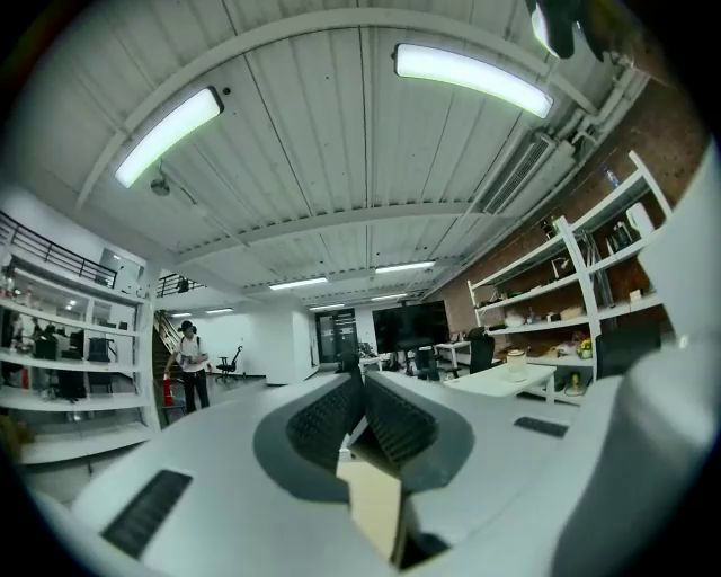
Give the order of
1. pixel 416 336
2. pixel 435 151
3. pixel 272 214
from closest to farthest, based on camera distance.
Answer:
pixel 435 151
pixel 272 214
pixel 416 336

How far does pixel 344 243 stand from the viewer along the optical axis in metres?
3.083

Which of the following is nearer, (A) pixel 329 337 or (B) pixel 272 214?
(B) pixel 272 214

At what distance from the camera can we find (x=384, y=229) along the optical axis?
277.2 centimetres

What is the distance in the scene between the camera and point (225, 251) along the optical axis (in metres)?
2.252

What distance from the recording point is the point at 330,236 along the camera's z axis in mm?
2784

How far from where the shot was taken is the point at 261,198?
1.757m

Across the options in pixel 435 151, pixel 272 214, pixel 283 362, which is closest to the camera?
pixel 435 151

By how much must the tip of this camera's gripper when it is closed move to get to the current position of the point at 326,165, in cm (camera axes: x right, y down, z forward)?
(-38.0, -134.0, 140.2)

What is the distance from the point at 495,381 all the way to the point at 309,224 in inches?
107.04

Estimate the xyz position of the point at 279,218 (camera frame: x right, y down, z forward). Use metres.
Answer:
(-1.150, -1.002, 2.148)

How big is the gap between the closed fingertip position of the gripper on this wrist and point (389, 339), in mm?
2846

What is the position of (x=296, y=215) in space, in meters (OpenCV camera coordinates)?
(-0.909, -1.027, 2.177)

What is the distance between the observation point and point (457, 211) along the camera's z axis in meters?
2.195

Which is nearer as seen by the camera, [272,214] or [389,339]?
[272,214]

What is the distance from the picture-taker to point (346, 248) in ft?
10.701

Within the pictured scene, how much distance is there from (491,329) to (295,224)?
3641 mm

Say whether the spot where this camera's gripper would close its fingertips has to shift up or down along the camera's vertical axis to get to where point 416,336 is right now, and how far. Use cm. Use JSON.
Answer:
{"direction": "down", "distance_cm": 75.2}

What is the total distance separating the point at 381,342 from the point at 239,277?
3.693m

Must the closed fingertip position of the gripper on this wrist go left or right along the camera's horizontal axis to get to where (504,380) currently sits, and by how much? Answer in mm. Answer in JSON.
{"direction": "right", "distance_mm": 1183}

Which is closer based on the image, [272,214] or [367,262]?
[272,214]

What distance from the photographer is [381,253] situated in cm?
359.2

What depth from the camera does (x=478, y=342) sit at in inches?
77.10

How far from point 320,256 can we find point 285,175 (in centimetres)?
194.4

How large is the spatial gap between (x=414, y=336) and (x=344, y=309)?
2893 mm

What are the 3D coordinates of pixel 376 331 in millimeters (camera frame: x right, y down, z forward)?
(248, 722, 2842)

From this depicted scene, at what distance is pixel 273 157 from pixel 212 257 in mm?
2528
